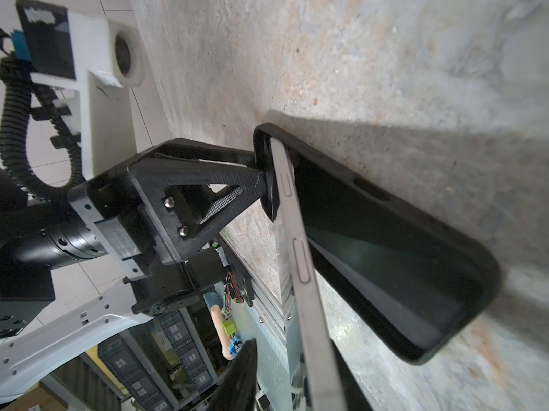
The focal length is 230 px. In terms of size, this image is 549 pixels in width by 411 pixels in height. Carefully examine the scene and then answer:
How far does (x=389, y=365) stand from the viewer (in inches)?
5.27

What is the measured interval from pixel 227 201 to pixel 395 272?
4.95 inches

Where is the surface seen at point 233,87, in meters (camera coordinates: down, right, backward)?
(-0.090, -0.033, -0.198)

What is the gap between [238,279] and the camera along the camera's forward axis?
377 millimetres

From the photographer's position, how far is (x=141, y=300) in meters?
0.329

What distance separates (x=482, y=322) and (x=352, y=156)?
80mm

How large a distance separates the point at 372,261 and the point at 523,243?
53 millimetres

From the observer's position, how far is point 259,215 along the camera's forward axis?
242 millimetres

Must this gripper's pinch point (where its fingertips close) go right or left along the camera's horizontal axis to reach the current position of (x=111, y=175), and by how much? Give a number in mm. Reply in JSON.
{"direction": "left", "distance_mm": 98}

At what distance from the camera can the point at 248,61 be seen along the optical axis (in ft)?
0.543

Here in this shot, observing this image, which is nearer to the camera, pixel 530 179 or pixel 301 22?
pixel 530 179

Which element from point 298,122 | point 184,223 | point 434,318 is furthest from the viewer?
point 184,223

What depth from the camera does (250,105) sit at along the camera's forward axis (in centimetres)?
18.3

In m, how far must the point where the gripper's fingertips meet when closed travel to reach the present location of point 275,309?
0.218

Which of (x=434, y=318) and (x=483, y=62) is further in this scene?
(x=434, y=318)

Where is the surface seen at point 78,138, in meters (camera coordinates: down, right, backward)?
(-0.041, -0.128, -0.160)

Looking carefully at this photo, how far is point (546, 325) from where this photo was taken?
0.065 m

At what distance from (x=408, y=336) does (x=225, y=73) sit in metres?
0.215

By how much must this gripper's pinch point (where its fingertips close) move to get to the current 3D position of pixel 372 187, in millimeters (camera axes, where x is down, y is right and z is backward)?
(-64, 41, -11)

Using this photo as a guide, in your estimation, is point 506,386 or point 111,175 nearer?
point 506,386

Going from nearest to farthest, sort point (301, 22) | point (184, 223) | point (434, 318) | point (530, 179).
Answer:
point (530, 179)
point (434, 318)
point (301, 22)
point (184, 223)

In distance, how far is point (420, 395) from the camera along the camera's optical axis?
0.389 feet

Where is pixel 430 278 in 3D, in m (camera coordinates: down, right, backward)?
(0.026, 0.060, -0.084)

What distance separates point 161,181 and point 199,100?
17.9 cm

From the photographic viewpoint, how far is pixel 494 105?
0.206ft

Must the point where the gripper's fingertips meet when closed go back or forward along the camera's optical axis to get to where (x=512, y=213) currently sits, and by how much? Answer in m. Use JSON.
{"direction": "back", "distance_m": 0.025}

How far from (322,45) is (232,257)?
322 millimetres
